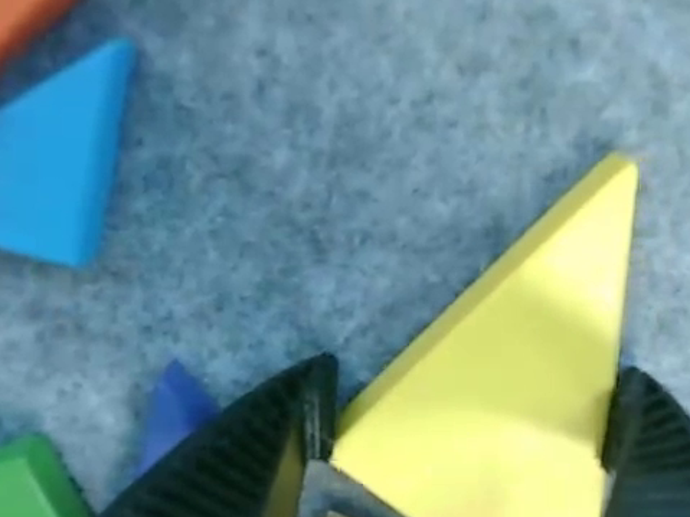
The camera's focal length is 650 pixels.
sensor-to-spot at pixel (x=612, y=140) distance ... 9.9 cm
camera-to-spot at pixel (x=101, y=200) distance ... 10.2 cm
the spot at pixel (x=494, y=156) camera depth ... 10.1 cm
depth reading for the yellow triangle @ (x=522, y=398) ... 10.8 cm
est. distance the spot at pixel (x=363, y=474) to the yellow triangle @ (x=522, y=398) ... 3.1 cm
extra depth of the spot at pixel (x=23, y=339) over the spot at pixel (x=330, y=33) ... 2.2 cm
